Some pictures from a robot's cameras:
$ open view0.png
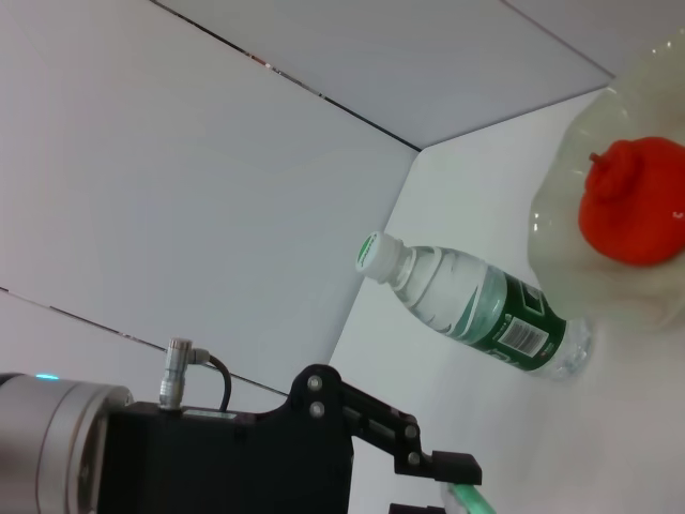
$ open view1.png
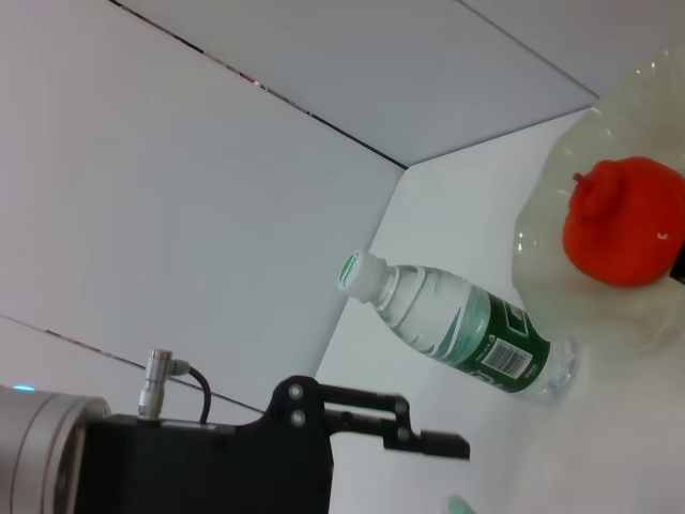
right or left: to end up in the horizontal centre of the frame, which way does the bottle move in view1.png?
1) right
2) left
2) left
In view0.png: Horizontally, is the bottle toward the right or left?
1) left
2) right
2) right
